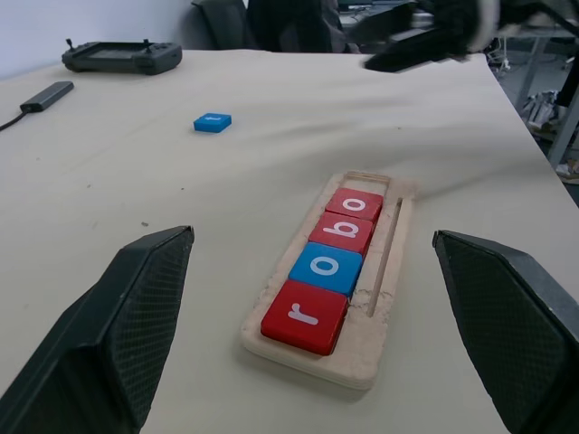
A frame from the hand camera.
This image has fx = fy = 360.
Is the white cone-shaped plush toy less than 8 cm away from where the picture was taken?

Not in the image.

Any idea how far point (291, 246) is from point (275, 355)? In cm, please.

7.2

Please tell me the depth of point (135, 348) as seen from the camera. In cm, please.

6.5

Point to the tray.

(372, 362)

